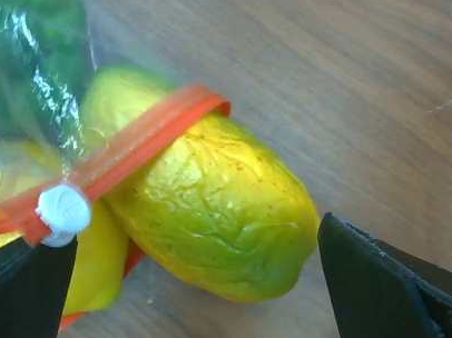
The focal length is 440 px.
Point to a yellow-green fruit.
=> (214, 215)
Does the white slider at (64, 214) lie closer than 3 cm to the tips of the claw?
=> No
